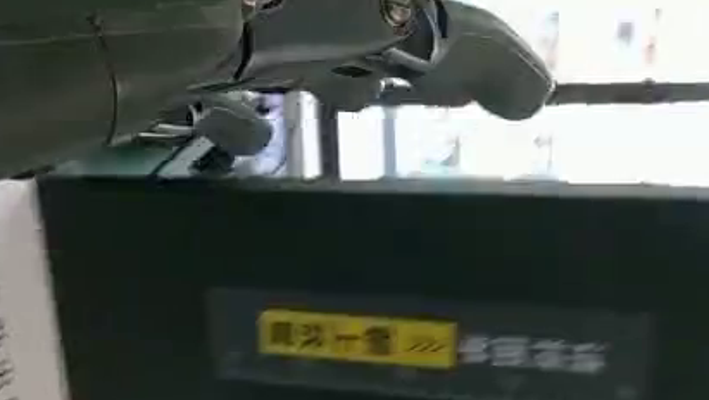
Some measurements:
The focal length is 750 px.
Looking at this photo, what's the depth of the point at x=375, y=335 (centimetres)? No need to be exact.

The camera is 32 cm from the point at x=375, y=335.

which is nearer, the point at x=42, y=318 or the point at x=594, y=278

It looks like the point at x=594, y=278 is nearer.

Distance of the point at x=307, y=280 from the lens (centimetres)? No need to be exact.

The point at x=307, y=280 sits about 33 cm away.

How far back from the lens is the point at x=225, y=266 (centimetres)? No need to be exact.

34 cm or so.

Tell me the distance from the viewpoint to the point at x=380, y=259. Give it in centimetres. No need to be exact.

I'd say 32 cm.

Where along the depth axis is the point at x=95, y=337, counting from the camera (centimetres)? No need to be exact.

The camera is 37 cm from the point at x=95, y=337.

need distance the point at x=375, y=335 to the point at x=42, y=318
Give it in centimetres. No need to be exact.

I get 17 cm.

